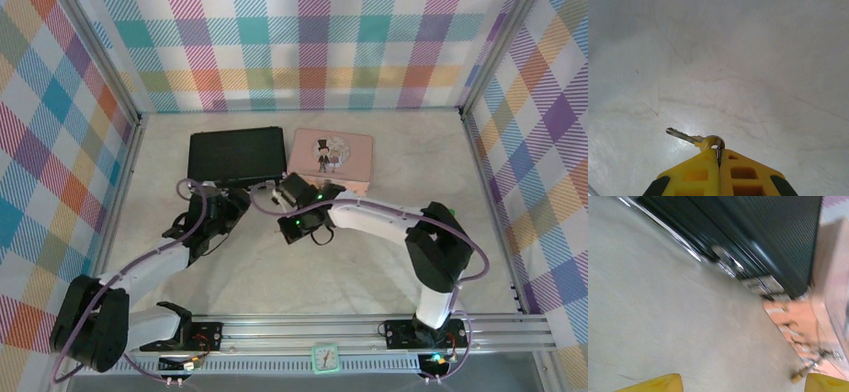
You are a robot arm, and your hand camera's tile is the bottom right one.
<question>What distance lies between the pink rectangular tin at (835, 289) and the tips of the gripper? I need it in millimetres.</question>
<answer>I'd put it at 207 millimetres.</answer>
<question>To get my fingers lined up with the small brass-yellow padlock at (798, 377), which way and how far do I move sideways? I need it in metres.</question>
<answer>It comes to 0.093 metres to the right.</answer>
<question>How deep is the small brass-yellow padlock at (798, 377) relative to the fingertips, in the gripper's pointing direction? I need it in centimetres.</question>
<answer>17.4 centimetres or so.</answer>
